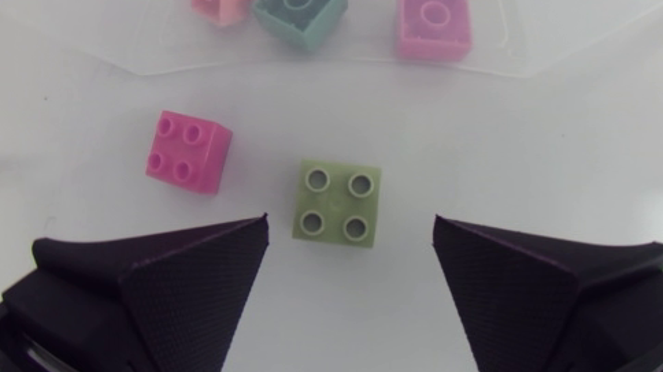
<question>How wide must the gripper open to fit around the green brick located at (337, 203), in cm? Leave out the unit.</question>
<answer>3.0</answer>
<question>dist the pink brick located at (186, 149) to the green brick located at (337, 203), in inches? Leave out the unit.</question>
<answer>2.7</answer>
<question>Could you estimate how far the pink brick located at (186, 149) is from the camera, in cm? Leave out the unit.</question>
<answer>11.9</answer>
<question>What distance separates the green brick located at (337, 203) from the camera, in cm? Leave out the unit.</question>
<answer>11.4</answer>
